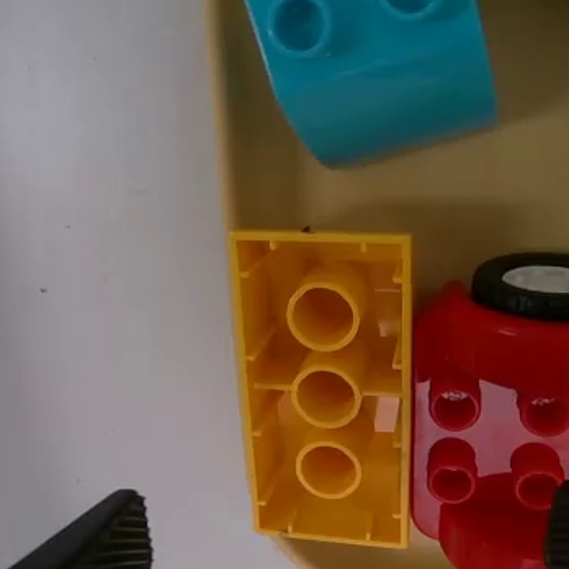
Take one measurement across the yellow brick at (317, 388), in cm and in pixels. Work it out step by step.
Actual span ~ 3.3 cm
Opposite edges: (241, 388), (409, 388)
Span in the image = 409 - 241 = 168 px
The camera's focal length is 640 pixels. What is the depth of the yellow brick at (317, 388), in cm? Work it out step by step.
Depth = focal length * actual span / span in the image = 640 * 3.3 / 168 = 12.6 cm
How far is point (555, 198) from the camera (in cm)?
12.8
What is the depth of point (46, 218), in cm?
14.9
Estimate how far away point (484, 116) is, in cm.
10.9
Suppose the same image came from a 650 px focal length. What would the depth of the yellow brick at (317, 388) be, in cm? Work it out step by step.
Depth = focal length * actual span / span in the image = 650 * 3.3 / 168 = 12.8 cm
